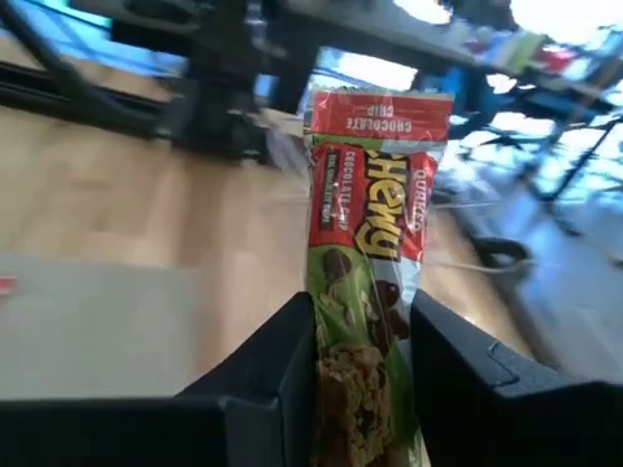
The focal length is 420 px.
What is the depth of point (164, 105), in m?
0.566
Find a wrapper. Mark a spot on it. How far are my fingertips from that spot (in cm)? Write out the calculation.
Where the fingertips would meet: at (358, 306), depth ≈ 10.9 cm
Wrapper: at (377, 136), depth ≈ 11.2 cm
Forward = object depth - fingertip depth = 11.2 - 10.9 = 0.3 cm
Right of the fingertips ≈ 0.5 cm
Down from the fingertips ≈ -4.5 cm
Straight-line distance = √(forward² + right² + down²) = √(0.3² + 0.5² + (-4.5)²) = 4.5 cm
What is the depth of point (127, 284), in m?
0.356
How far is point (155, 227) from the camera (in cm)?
41.7
